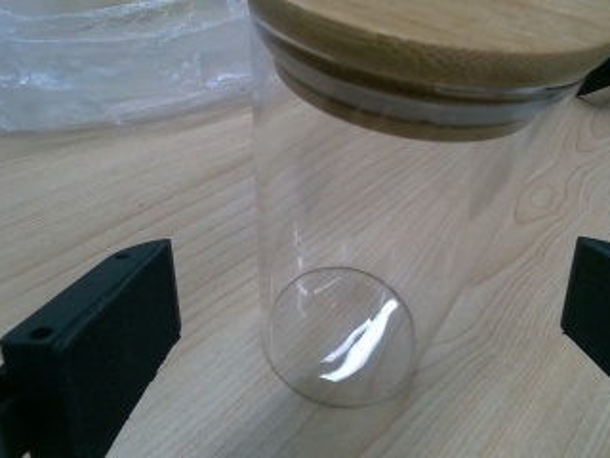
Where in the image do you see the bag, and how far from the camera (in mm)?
(65,65), 213 mm

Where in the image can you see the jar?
(351, 220)

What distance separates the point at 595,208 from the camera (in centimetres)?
22.9

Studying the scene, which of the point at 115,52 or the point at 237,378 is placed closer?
the point at 237,378

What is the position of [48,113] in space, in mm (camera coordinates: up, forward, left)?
(61, 225, 135)

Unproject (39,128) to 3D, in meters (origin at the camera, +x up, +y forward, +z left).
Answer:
(0.054, 0.231, 0.144)

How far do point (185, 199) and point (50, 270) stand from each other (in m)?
0.065

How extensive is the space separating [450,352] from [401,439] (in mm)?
41

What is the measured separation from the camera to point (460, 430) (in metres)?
0.142

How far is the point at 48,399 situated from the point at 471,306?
0.528ft

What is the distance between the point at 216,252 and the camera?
188 millimetres

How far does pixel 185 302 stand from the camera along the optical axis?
170 millimetres

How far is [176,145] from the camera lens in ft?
0.781

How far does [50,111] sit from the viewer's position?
225 millimetres

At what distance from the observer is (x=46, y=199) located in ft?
0.667

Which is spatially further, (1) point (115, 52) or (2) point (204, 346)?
(1) point (115, 52)

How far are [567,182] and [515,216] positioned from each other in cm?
5.6

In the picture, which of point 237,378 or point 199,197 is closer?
point 237,378

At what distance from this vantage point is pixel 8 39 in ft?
0.662
